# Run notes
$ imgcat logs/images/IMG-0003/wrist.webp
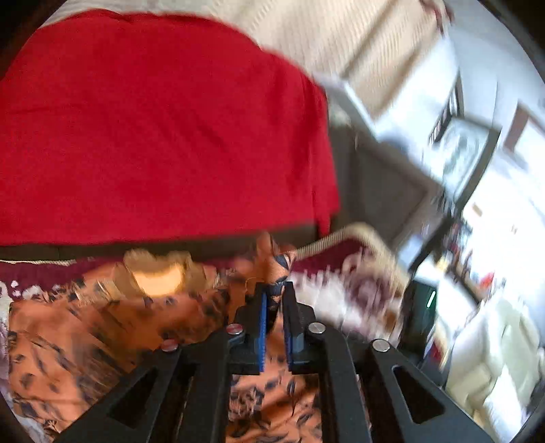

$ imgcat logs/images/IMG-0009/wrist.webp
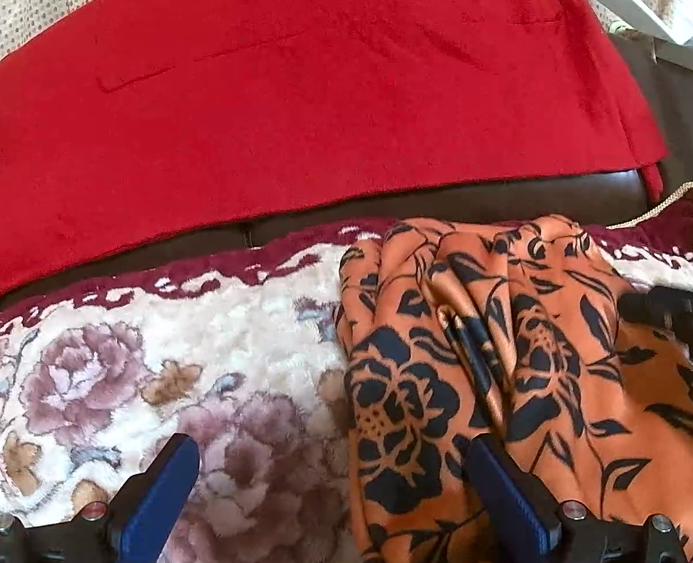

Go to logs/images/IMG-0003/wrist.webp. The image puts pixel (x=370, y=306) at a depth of 16.2 inches.
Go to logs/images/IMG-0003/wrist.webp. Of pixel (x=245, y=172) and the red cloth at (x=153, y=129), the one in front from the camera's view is the red cloth at (x=153, y=129).
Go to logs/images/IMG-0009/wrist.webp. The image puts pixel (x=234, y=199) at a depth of 16.7 inches.
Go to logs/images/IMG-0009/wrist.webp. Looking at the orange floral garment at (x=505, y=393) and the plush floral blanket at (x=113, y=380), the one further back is the plush floral blanket.
